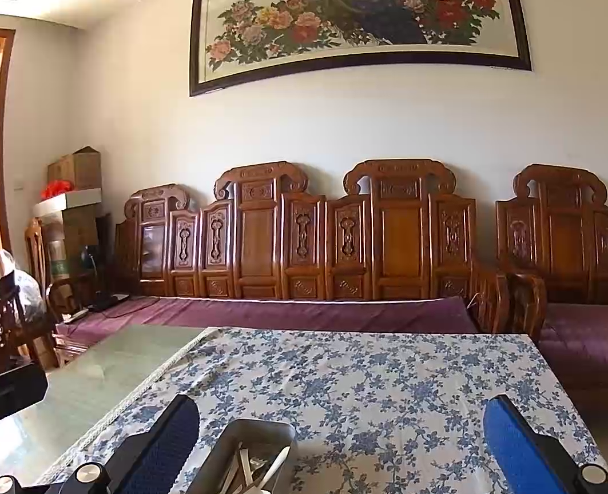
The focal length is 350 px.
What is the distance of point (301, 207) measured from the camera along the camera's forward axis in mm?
1724

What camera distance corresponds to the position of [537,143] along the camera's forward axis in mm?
1373

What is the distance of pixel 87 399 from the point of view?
0.70 metres

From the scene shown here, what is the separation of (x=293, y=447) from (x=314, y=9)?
75.84 inches

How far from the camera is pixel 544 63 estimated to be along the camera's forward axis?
1.29 m

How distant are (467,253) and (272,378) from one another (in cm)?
110.6

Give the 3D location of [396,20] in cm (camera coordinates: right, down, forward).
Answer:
(41.5, -116.5, 146.8)

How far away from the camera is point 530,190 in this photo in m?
1.40

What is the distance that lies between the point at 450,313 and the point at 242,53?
1.69 metres

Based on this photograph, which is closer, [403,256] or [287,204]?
[403,256]

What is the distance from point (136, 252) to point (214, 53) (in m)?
1.27

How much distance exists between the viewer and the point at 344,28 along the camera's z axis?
1552 millimetres

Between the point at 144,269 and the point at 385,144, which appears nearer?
the point at 385,144

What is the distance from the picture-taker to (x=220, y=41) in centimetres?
175.0

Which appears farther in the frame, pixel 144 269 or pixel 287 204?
pixel 144 269

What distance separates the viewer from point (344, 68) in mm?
1611

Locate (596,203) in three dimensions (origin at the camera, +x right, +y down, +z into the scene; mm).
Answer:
(1384, -276, 1260)
